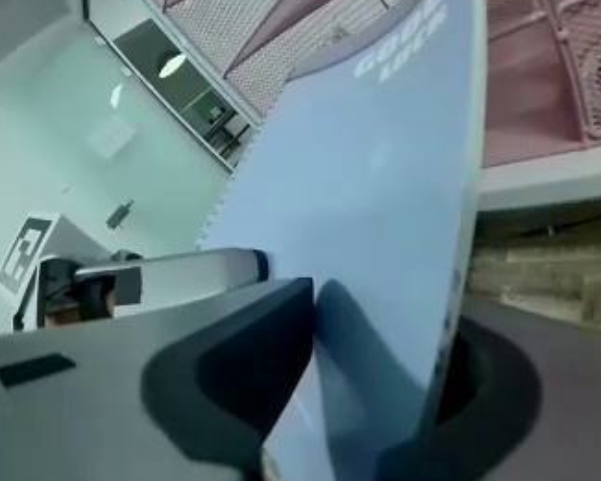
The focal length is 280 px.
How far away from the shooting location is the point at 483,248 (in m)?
0.916

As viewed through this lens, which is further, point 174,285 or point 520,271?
point 520,271

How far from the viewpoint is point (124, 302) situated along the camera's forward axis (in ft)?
0.432

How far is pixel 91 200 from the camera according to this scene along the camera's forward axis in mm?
1648

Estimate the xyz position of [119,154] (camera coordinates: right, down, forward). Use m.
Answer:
(-1.248, -0.497, 1.711)

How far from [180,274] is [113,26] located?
2.698 metres

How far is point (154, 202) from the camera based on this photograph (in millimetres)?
1864

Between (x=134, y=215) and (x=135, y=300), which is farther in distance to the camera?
(x=134, y=215)

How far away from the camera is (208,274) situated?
136mm

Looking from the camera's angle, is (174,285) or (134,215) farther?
(134,215)

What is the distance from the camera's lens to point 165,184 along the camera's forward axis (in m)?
1.900

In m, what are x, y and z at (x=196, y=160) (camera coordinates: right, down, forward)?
(-0.795, -0.566, 2.022)

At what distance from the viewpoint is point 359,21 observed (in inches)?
23.40

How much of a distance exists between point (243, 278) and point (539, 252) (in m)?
0.991

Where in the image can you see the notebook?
(368, 160)

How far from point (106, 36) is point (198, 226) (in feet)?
5.310

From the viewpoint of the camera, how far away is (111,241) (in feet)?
5.699

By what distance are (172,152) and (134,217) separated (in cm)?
52.9
